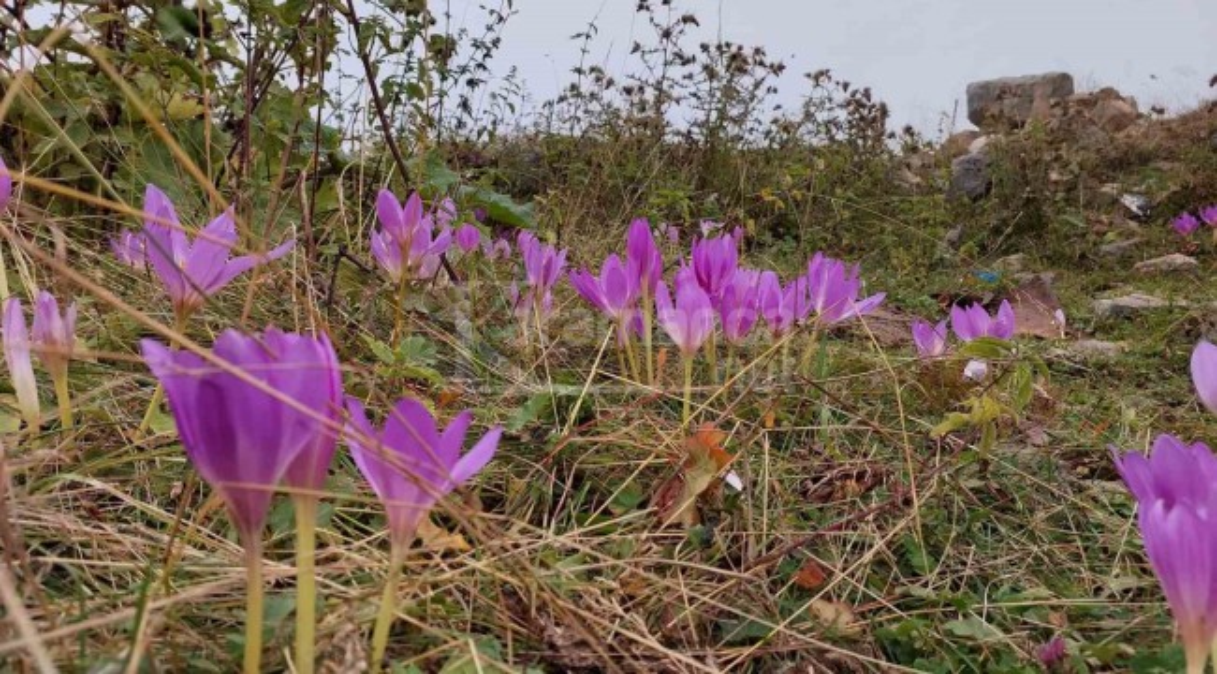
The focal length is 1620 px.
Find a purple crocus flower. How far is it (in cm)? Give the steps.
Position in the image: (248, 412)
Edge pixels: (246, 543), (249, 337)
Size in pixels = sqrt((249 - 246)^2 + (543 - 337)^2) = 206 px
Physical size: about 6.2 cm
Distance from the camera = focal length * physical size / size in pixels = 1620 * 6.2 / 206 = 48.8 cm
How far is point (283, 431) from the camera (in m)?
0.491
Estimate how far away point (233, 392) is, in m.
0.484
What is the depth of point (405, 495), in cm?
53.0
